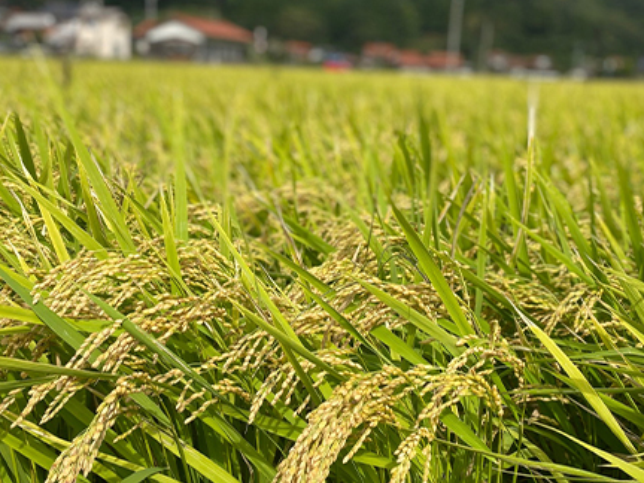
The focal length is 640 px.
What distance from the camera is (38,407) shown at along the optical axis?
41.2 inches

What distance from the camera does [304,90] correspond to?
7.22m

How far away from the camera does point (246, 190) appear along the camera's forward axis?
2.12m

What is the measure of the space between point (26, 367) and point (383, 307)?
1.76 ft

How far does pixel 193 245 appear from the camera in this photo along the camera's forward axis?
3.81 feet

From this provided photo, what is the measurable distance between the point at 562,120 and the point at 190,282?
4237mm

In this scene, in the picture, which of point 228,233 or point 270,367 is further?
point 228,233

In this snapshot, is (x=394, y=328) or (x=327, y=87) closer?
(x=394, y=328)

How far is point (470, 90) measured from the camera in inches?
384

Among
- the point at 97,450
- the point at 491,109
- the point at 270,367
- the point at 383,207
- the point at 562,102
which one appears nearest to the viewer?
the point at 97,450

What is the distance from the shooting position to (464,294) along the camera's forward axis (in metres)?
1.13

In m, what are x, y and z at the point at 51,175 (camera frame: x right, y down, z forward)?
(-0.58, -0.14, 1.36)

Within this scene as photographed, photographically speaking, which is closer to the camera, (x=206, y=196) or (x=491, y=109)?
(x=206, y=196)

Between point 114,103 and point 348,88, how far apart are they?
4.62m

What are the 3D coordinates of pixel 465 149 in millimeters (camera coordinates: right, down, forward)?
(676, -433, 3056)

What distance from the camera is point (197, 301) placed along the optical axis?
3.14 ft

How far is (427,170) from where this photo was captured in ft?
6.42

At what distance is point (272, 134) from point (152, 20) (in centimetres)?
7352

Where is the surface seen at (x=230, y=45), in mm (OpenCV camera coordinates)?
(-10551, -22524, 73096)

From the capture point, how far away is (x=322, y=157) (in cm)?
255

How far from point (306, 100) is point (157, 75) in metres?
5.08

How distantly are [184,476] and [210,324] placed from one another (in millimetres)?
245

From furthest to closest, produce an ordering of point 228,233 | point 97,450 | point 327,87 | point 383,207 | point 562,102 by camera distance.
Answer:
point 327,87
point 562,102
point 383,207
point 228,233
point 97,450
